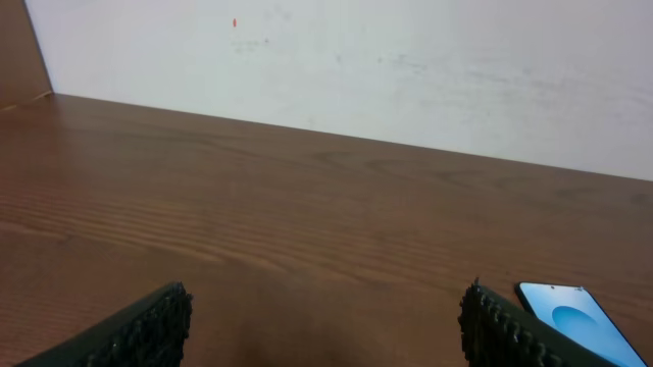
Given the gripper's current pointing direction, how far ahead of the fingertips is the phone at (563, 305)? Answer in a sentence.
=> The forward offset of the phone at (563, 305) from the gripper's fingertips along the gripper's axis is 160 millimeters.
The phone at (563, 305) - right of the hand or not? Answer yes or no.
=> yes
